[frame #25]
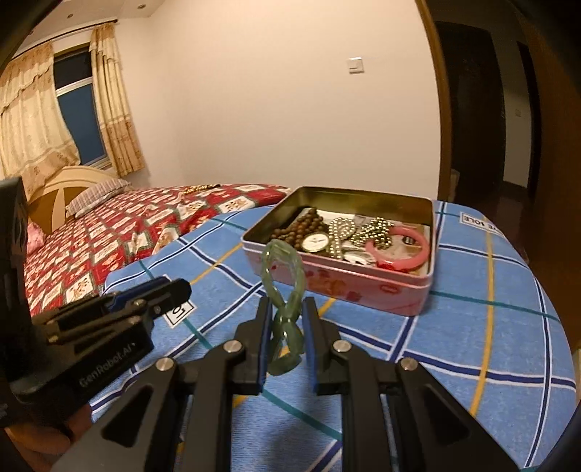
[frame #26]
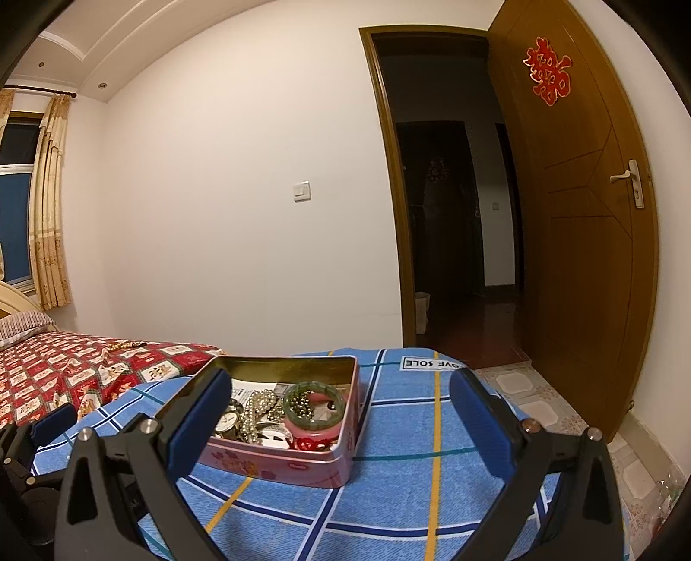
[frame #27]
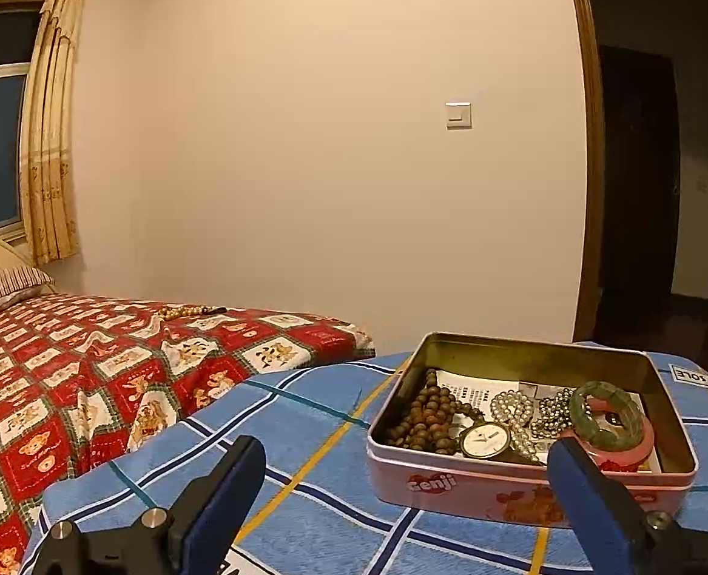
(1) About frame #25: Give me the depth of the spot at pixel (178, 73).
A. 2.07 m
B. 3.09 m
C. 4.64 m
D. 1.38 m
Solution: D
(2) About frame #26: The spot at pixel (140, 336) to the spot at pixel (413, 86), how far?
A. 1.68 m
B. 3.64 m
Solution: B
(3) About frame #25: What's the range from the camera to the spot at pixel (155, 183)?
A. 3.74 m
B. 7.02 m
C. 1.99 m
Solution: C
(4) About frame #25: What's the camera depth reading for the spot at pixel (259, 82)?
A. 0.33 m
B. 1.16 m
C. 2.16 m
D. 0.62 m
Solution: B
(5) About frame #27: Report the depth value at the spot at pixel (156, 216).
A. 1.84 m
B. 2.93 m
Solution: A
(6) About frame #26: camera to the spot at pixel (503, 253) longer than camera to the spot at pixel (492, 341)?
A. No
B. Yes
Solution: B
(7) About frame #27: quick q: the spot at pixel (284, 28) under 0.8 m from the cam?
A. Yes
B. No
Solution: B
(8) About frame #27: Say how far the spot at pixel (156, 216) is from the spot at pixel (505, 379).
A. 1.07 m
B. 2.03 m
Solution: B
